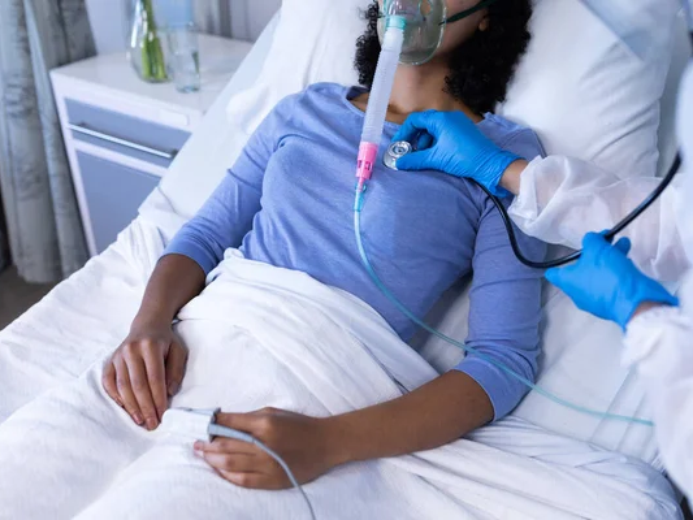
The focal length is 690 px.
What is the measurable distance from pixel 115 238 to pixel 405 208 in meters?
1.21

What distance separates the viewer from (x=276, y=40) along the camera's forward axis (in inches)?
59.0

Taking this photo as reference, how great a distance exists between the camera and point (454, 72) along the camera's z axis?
1.19 meters

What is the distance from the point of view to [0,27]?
183 cm

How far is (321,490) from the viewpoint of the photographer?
855 millimetres

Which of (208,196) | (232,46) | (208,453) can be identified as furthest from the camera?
(232,46)

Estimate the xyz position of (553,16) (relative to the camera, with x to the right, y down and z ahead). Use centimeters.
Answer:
(36, -42, 119)

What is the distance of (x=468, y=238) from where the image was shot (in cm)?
109

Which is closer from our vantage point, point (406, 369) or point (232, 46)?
point (406, 369)

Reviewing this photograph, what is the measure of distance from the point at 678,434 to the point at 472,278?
1.98 feet

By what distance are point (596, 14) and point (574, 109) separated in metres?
0.15

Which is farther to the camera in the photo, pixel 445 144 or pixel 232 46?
pixel 232 46

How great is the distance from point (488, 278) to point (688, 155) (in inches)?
19.2

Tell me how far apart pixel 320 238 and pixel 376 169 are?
142 millimetres

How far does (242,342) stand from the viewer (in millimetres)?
989

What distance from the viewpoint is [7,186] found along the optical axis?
6.71ft

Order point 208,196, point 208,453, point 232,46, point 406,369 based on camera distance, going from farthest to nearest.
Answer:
point 232,46 → point 208,196 → point 406,369 → point 208,453

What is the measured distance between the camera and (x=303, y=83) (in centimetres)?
142

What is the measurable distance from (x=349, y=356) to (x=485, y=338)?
0.20 meters

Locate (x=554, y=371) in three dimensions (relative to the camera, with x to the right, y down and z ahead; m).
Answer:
(0.32, 0.17, 1.07)

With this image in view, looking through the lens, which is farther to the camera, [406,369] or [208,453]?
[406,369]

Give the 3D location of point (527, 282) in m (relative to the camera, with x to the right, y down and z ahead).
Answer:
(0.26, 0.03, 1.01)

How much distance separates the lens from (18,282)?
88.4 inches
